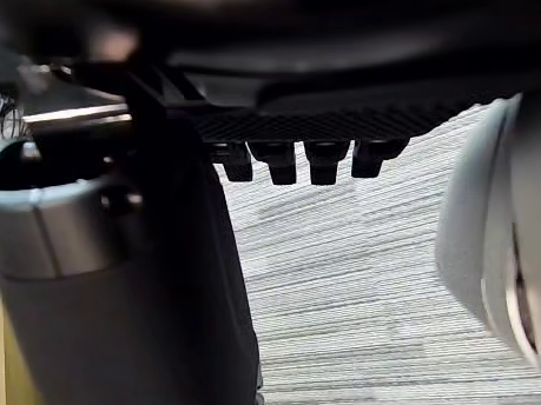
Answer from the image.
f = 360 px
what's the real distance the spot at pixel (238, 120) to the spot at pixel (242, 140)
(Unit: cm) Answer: About 1.4 cm.
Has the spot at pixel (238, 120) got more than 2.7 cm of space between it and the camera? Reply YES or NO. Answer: YES.
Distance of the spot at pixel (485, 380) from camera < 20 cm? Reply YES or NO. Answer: NO.
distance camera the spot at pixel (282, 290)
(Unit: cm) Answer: About 66.9 cm.
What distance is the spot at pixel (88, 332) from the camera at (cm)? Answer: About 4.9 cm.
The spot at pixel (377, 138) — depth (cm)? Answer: About 8.1 cm.
